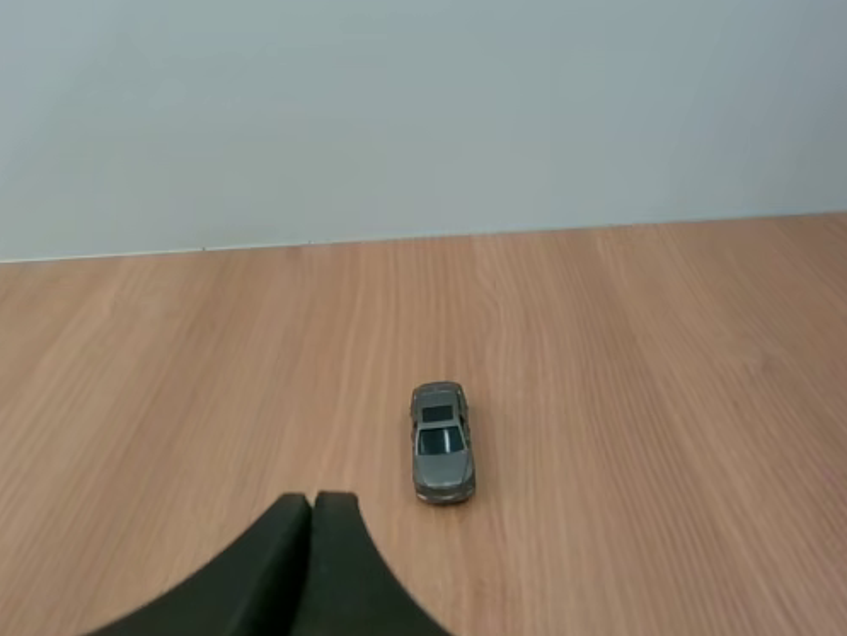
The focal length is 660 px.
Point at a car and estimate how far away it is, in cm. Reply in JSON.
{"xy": [445, 478], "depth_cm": 27.4}
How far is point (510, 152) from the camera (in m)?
0.446
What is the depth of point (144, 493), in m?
0.299
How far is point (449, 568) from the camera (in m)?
0.253
